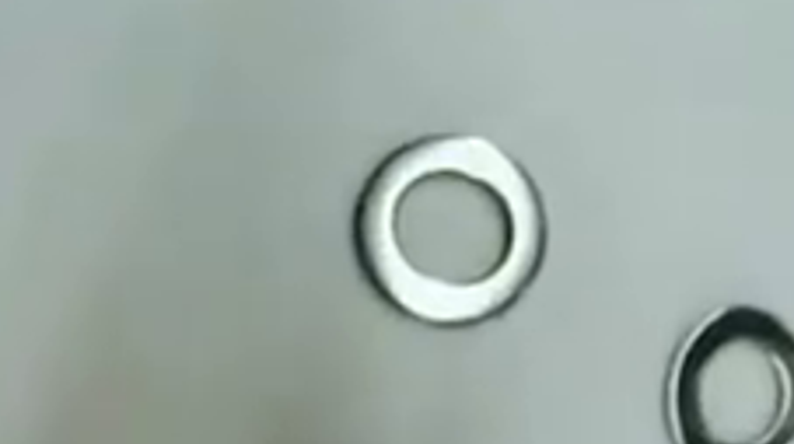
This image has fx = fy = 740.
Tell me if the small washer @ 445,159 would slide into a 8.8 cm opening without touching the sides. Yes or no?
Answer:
Yes
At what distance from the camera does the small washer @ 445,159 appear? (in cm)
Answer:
Roughly 13.9 cm
